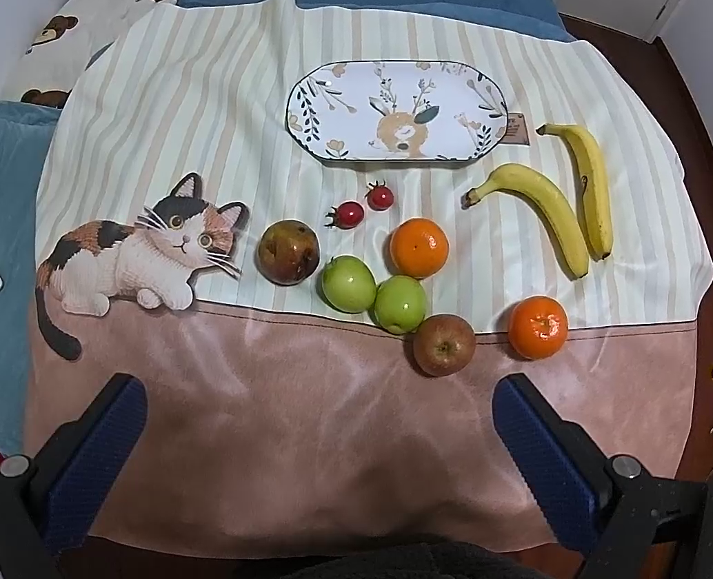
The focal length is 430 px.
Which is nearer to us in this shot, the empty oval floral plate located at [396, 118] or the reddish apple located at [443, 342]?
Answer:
Looks like the reddish apple.
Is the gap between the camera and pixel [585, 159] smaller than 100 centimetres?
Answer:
yes
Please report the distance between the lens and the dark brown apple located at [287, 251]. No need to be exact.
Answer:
About 37 centimetres from the camera.
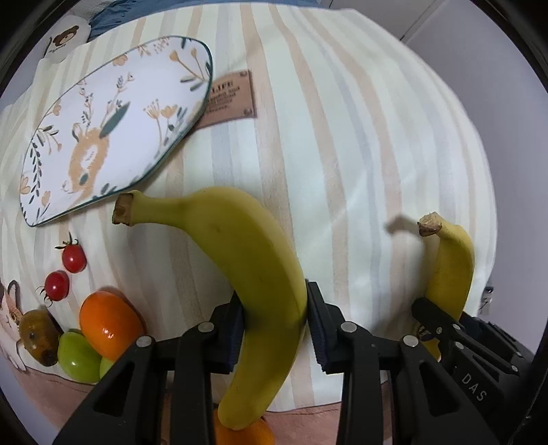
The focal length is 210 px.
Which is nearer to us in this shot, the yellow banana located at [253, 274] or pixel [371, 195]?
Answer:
Looks like the yellow banana located at [253, 274].
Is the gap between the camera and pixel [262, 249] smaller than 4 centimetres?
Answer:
no
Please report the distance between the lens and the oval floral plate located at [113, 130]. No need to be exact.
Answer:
About 13 centimetres from the camera.
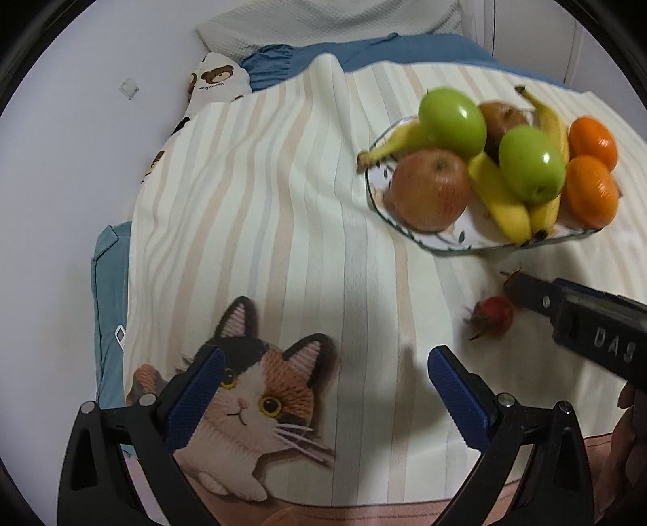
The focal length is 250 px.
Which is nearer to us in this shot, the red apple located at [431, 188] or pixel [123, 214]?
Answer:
Looks like the red apple located at [431, 188].
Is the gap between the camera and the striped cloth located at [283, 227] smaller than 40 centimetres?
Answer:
yes
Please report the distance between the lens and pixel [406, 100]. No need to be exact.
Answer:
About 22 centimetres from the camera.
